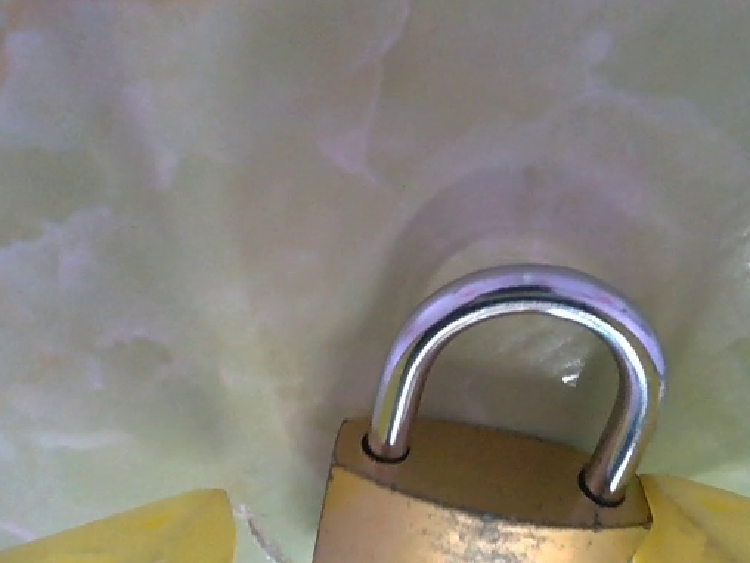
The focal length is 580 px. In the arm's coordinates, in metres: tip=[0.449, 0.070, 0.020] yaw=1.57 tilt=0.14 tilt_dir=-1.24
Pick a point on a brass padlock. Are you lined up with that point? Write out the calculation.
Brass padlock: pixel (482, 535)
Going straight down, the gripper lands at: (429, 510)
Offset right in the image ≈ 0.008 m
Offset up in the image ≈ 0.008 m (measured parallel to the ground, though from here the point appears below the landing spot)
Image right, in the arm's axes = (cos(yaw), sin(yaw)) = (cos(1.57), sin(1.57)) = (0.001, 1.000)
Image up, in the arm's axes = (-sin(yaw), cos(yaw)) = (-1.000, 0.001)
Move = offset right × image right + offset up × image up = 0.008 × (0.001, 1.000) + 0.008 × (-1.000, 0.001) = (-0.008, 0.008) m
New position = tip + move = (0.449, 0.070) + (-0.008, 0.008) = (0.441, 0.078) m
Length of the move = √((-0.008)² + 0.008²) = 0.011 m
Lined up (within 0.02 m)? 0.011 < 0.02, so yes
